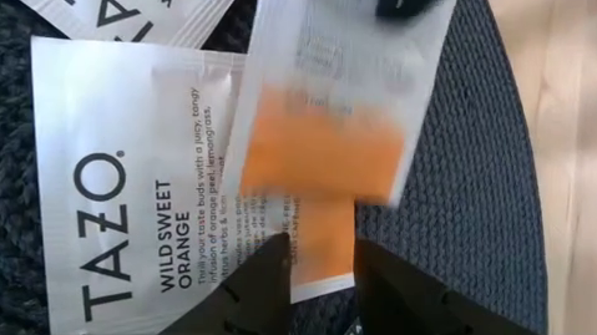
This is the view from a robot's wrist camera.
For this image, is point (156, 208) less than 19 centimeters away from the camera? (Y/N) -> Y.
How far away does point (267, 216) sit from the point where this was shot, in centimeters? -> 10.2
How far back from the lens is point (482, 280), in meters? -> 0.151
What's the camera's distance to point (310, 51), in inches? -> 3.9
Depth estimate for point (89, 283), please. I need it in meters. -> 0.077
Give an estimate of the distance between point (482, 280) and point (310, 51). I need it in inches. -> 4.3
